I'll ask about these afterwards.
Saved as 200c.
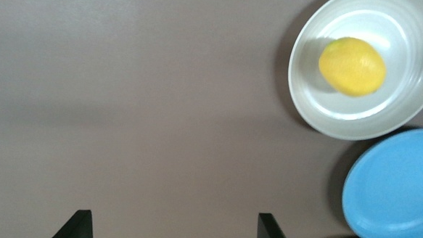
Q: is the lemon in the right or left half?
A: Right.
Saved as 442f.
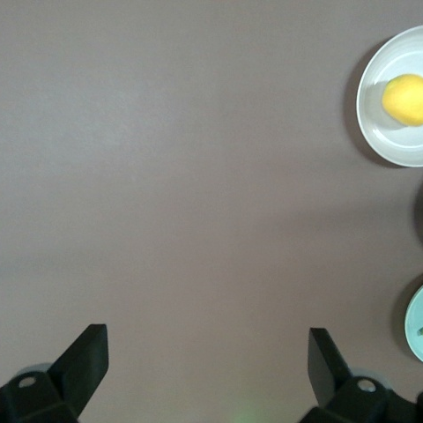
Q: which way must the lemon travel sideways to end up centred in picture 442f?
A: Left.
